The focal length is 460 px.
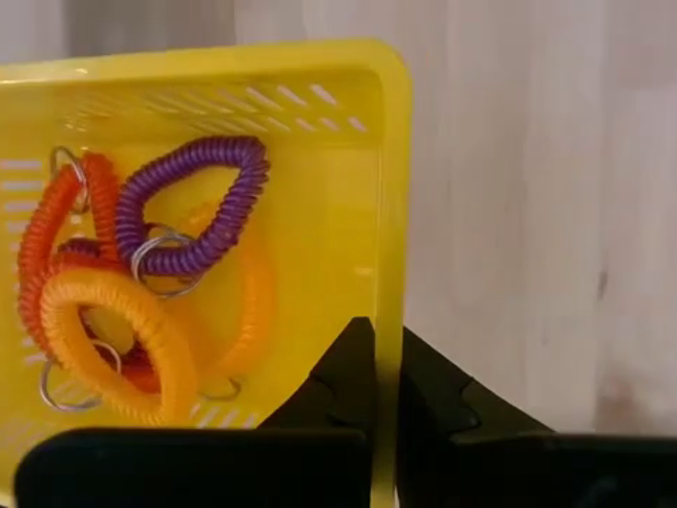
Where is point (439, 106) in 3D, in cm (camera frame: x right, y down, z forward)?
(7.0, -10.2, 31.9)

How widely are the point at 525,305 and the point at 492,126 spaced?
12.7cm

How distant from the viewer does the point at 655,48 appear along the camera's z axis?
299 millimetres

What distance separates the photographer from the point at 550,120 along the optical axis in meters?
0.311

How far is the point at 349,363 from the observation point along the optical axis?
80 millimetres

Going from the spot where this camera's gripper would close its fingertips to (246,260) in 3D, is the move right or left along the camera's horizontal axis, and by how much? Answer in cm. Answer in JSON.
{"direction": "left", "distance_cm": 4.2}

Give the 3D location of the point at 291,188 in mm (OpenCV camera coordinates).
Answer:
(-17, -24, 168)

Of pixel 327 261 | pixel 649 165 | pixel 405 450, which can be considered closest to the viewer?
pixel 405 450

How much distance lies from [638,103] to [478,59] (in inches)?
4.22

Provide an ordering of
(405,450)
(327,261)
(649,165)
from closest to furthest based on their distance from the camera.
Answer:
1. (405,450)
2. (327,261)
3. (649,165)

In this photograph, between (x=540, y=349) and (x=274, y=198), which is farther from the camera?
(x=540, y=349)

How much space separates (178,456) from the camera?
3.5 cm

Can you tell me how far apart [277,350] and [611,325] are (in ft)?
0.842

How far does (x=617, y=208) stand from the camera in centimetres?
31.1

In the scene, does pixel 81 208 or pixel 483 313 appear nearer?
pixel 81 208

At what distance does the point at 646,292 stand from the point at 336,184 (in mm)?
263

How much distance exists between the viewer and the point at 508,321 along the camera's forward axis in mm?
326

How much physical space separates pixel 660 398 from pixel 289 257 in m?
0.300

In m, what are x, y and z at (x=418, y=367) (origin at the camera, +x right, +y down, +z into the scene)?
(0.014, 0.020, 0.080)

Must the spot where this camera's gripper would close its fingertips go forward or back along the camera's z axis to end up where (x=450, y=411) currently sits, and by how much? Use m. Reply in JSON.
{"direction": "back", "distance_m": 0.045}

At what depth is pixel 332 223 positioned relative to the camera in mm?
166

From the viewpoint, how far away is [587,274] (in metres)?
0.317

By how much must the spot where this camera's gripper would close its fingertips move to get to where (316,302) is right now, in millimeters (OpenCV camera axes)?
(-16, -3, 58)

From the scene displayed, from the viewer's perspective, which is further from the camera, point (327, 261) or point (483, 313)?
point (483, 313)

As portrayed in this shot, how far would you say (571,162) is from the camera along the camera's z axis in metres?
0.312

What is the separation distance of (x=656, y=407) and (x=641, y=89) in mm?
216

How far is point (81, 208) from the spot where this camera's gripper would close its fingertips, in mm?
133
